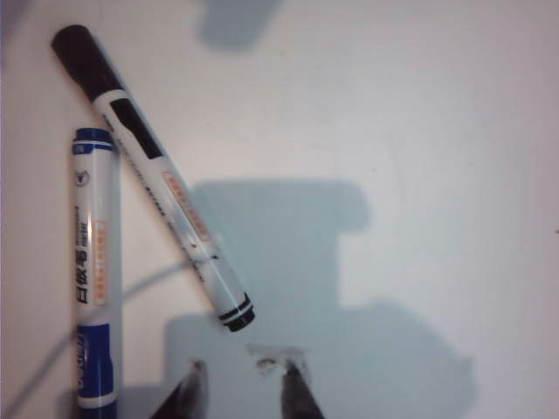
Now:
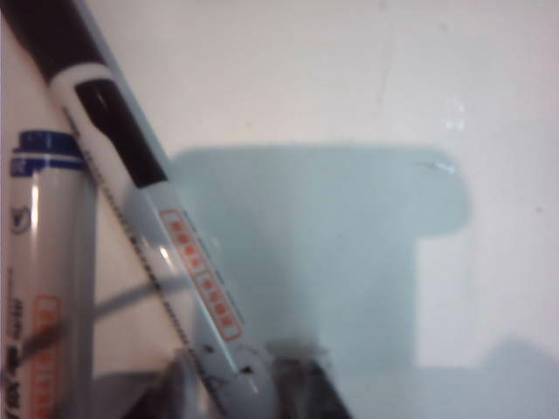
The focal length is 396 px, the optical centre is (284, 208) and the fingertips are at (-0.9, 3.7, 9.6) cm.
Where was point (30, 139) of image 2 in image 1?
[83, 133]
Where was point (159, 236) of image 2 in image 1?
[162, 185]
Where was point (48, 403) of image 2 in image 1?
[103, 281]
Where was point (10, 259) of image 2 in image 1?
[77, 201]
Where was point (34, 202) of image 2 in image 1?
[90, 168]
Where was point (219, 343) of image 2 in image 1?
[198, 242]
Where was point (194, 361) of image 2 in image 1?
[186, 254]
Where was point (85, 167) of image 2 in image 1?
[115, 148]
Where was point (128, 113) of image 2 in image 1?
[140, 118]
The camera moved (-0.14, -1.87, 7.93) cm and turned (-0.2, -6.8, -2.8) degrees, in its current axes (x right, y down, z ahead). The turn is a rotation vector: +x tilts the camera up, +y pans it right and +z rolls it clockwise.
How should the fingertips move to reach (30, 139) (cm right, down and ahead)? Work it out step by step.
Same point in image 1: (83, 133)
Lens distortion: small
With the camera's turn undone = (83, 133) rotated by (0.2, 6.8, 2.8) degrees = (143, 127)
Shift in x = 143 − 30 = 113 px
Pixels from centre = 143 − 284 = -141 px
Depth = (focal length × move right − pixels from centre × move ahead) ÷ shift = (396 × (-0.14) − (-141) × 7.93) ÷ 113 = (-55.44 − (-1118.13)) ÷ 113 = 1062.69 ÷ 113 = 9.4 cm
Right of the camera = (x − centre x) × depth ÷ focal length = (30 − 284) × 9.4 ÷ 396 = -6.0 cm
Down from the camera = (y − centre y) × depth ÷ focal length = (139 − 208) × 9.4 ÷ 396 = -1.6 cm
From the fingertips = (right, down, depth) − fingertips = (-6.0, -1.6, 9.4) − (-0.9, 3.7, 9.6) = (-5.1, -5.3, -0.2) cm
Would closing now pinch that exact spot? no
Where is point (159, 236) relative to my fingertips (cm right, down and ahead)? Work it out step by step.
Same point in image 1: (162, 185)
Lens distortion: small
With the camera's turn undone = (162, 185) rotated by (0.2, 6.8, 2.8) degrees = (213, 180)
Shift in y = 180 − 236 = -56 px
Pixels from centre = 180 − 208 = -28 px
Depth = (focal length × move down − pixels from centre × move ahead) ÷ shift = (396 × (-1.87) − (-28) × 7.93) ÷ (-56) = (-740.52 − (-222.04)) ÷ (-56) = -518.48 ÷ (-56) = 9.3 cm
Right of the camera = (x − centre x) × depth ÷ focal length = (159 − 284) × 9.3 ÷ 396 = -2.9 cm
Down from the camera = (y − centre y) × depth ÷ focal length = (236 − 208) × 9.3 ÷ 396 = 0.7 cm
From the fingertips = (right, down, depth) − fingertips = (-2.9, 0.7, 9.3) − (-0.9, 3.7, 9.6) = (-2.0, -3.0, -0.3) cm
Would closing now pinch that exact spot? no
